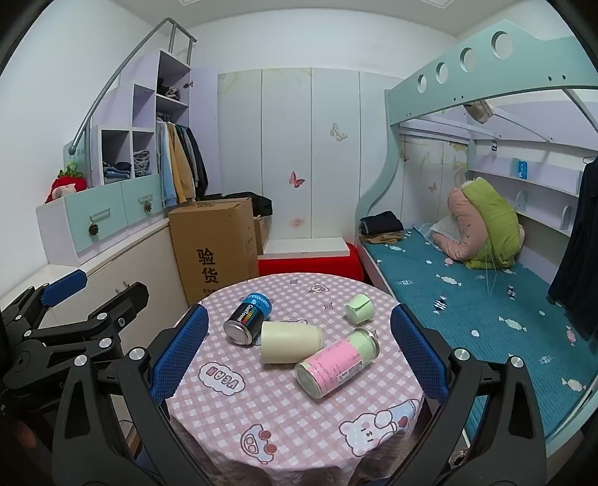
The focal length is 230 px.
100 mm: is the small green cup wider than that? Reply YES or NO.
NO
what depth is the small green cup at
Report lengths in millimetres. No need to be exact.
Looks like 454 mm.
